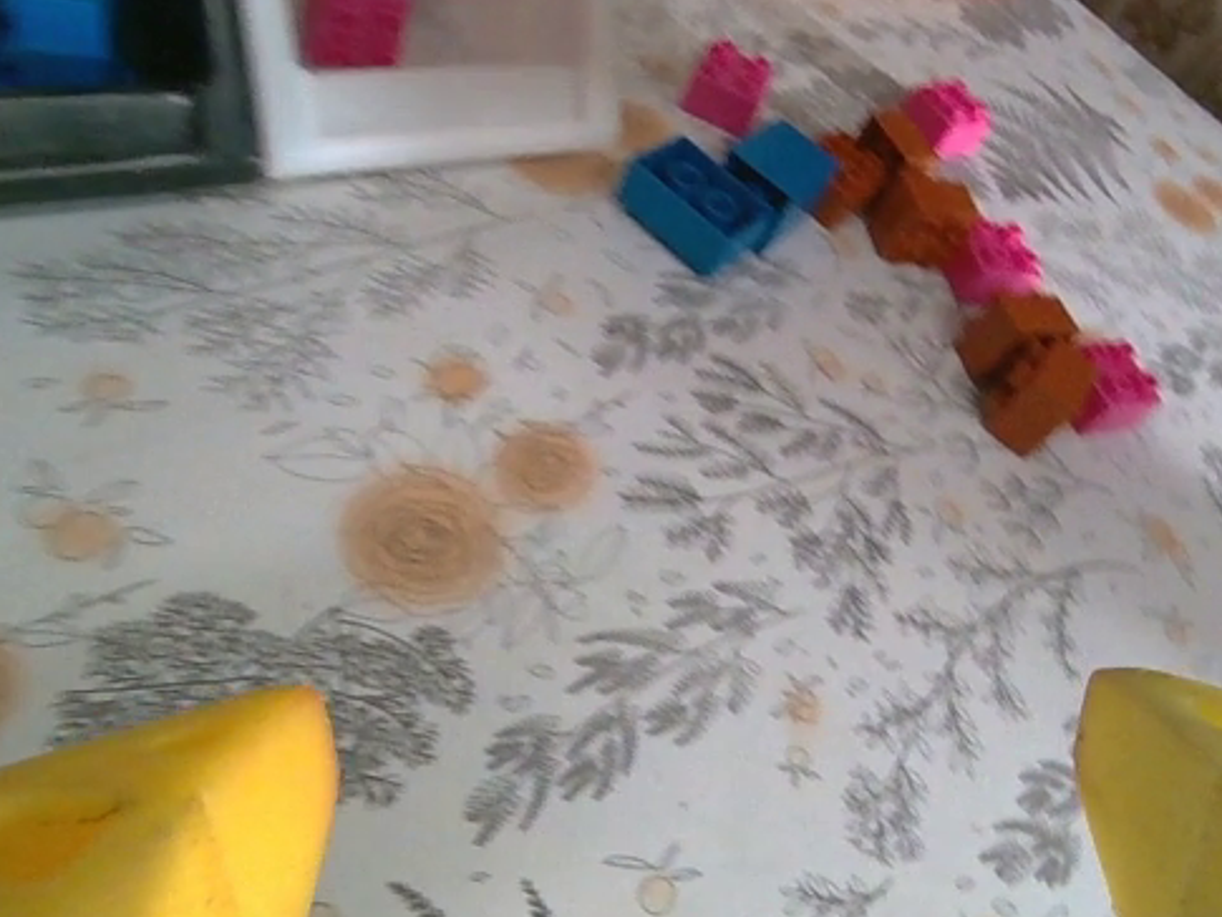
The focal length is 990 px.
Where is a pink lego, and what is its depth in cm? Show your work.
Position in the image: (731, 79)
Edge pixels: (710, 124), (745, 54)
Size in pixels = √((745 - 710)² + (124 - 54)²) = 78 px
Actual size ≈ 3.4 cm
Depth = focal length × actual size / size in pixels = 990 × 3.4 / 78 = 43.2 cm
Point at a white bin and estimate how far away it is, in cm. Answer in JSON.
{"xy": [507, 71], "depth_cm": 31.9}
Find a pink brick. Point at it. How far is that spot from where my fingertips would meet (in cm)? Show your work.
Where the fingertips would meet: at (705, 728), depth ≈ 9.4 cm
Pink brick: at (1122, 399), depth ≈ 37.1 cm
Ahead = object depth - fingertip depth = 37.1 - 9.4 = 27.7 cm
Right of the fingertips ≈ 16.4 cm
Down from the fingertips ≈ -2.3 cm
Straight-line distance = √(ahead² + right² + down²) = √(27.7² + 16.4² + (-2.3)²) = 32.3 cm
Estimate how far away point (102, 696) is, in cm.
20.7
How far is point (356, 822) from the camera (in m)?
0.21
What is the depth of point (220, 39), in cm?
26.2
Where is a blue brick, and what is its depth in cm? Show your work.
Position in the image: (696, 210)
Edge pixels: (638, 157), (744, 250)
Size in pixels = √((744 - 638)² + (250 - 157)²) = 141 px
Actual size ≈ 5.2 cm
Depth = focal length × actual size / size in pixels = 990 × 5.2 / 141 = 36.5 cm
